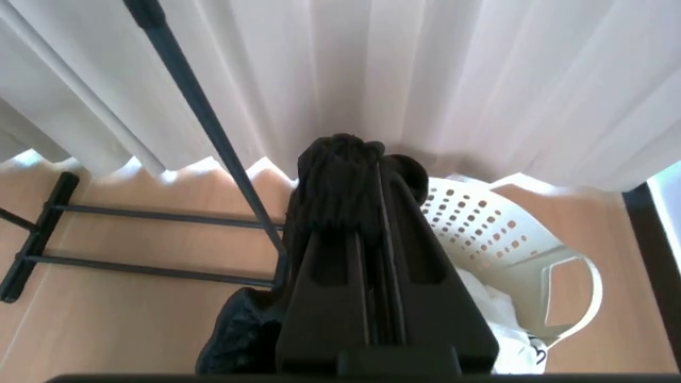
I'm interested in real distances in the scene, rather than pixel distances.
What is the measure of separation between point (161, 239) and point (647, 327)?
1333 millimetres

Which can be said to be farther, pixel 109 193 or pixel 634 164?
pixel 109 193

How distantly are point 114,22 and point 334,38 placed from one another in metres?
0.434

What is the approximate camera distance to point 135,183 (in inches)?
44.56

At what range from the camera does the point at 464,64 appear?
63.4cm

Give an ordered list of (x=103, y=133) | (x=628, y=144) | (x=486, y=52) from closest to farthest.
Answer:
(x=486, y=52), (x=628, y=144), (x=103, y=133)

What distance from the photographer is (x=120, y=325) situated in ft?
3.003

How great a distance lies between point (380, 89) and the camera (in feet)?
2.407

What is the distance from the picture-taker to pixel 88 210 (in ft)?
3.540

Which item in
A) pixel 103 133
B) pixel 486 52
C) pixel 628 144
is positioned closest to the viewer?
pixel 486 52

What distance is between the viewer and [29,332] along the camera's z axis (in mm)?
918

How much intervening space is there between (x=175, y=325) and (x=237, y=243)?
0.265 metres

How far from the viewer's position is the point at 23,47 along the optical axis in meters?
0.746

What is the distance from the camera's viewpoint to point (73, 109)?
0.901 m

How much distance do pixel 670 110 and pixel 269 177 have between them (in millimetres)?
1003

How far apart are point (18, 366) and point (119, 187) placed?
531 millimetres

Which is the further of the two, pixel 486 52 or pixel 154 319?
pixel 154 319

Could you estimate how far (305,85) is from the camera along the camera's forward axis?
767 mm

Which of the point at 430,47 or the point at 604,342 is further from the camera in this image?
the point at 604,342

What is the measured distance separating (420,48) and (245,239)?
0.696 metres

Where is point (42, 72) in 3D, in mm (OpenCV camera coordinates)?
(-686, -279, 801)

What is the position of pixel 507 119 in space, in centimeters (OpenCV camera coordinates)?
(38.5, -16.4, 77.6)

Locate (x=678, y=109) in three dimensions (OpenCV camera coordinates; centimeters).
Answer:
(70.4, -17.2, 70.2)
